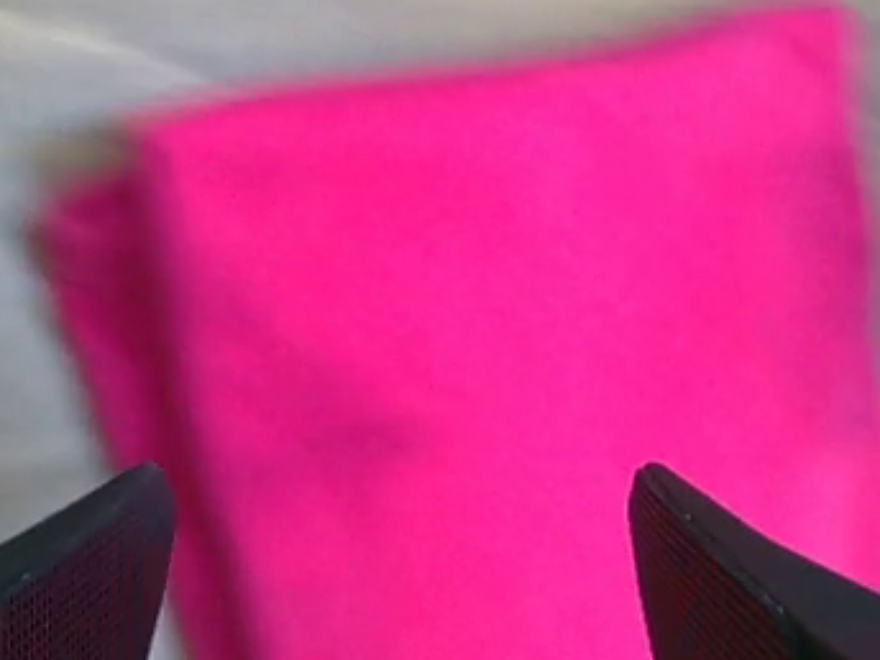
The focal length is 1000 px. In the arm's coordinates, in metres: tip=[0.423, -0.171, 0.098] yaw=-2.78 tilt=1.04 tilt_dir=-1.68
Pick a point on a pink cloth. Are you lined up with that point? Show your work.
Pink cloth: at (405, 321)
Going straight down, the gripper lands at: (176, 435)
Gap right in the picture ≈ 0.062 m
Gap up in the picture ≈ 0.026 m
Picture right, in the arm's axes = (cos(yaw), sin(yaw)) = (cos(-2.78), sin(-2.78)) = (-0.935, -0.354)
Picture up, in the arm's axes = (-sin(yaw), cos(yaw)) = (0.354, -0.935)
Move = gap right × picture right + gap up × picture up = 0.062 × (-0.935, -0.354) + 0.026 × (0.354, -0.935) = (-0.049, -0.046) m
Goal = tip + move = (0.423, -0.171) + (-0.049, -0.046) = (0.374, -0.217) m
Length of the move = √((-0.049)² + (-0.046)²) = 0.067 m
Lined up (within 0.02 m)? 0.067 ≥ 0.02, so no
